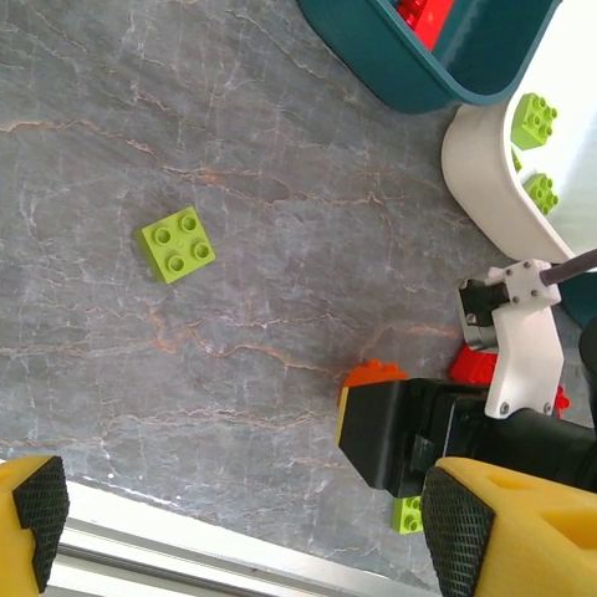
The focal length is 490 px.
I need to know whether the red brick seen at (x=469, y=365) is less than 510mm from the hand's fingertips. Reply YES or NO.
YES.
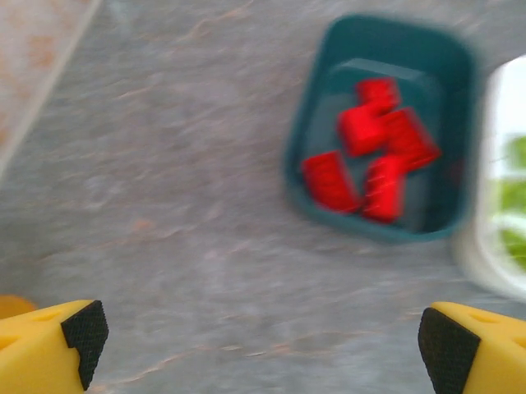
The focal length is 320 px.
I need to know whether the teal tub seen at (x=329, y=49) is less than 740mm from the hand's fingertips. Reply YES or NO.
YES.
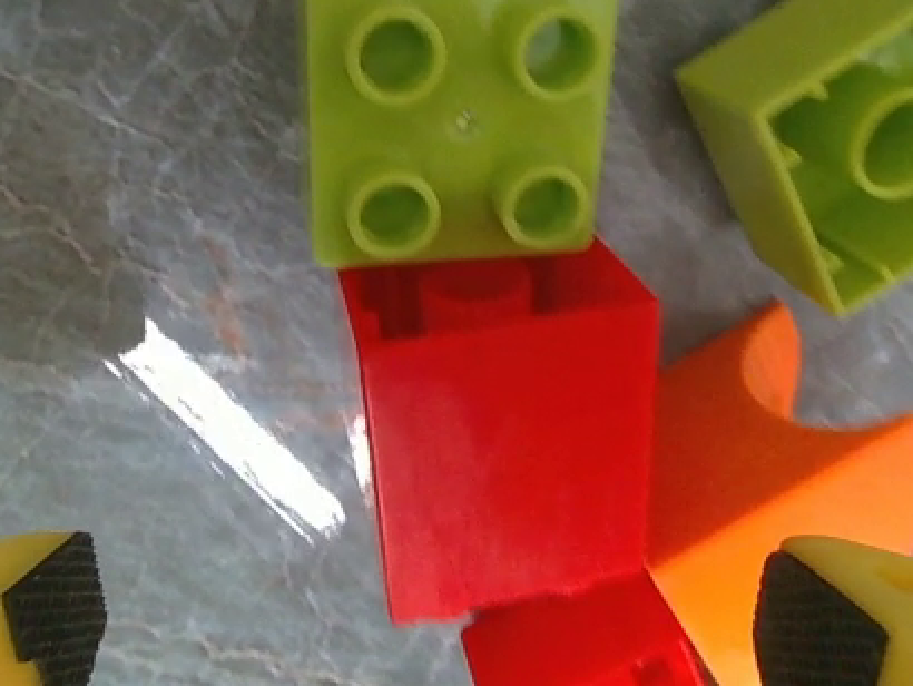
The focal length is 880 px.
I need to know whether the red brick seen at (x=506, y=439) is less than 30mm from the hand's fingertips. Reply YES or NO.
YES.
